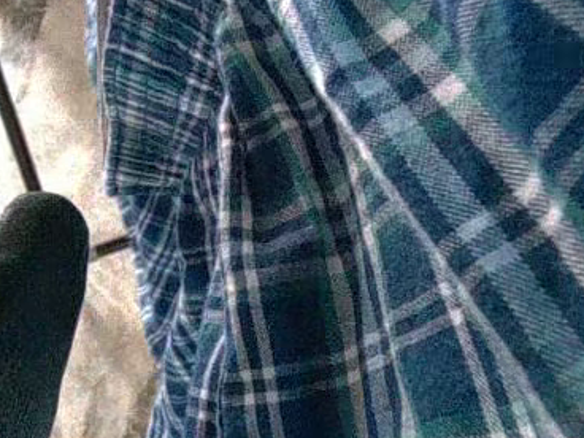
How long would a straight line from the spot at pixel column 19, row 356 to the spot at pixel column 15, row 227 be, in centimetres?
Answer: Looks like 1.7cm.
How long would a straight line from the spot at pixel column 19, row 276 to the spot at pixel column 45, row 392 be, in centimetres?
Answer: Looks like 1.7cm.
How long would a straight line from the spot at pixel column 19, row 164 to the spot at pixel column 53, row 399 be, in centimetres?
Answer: Looks like 68.8cm.
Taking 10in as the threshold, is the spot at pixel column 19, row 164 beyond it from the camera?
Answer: yes
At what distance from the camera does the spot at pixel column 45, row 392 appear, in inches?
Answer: Approximately 3.2in.
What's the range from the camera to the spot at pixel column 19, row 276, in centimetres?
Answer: Roughly 7.5cm from the viewpoint.
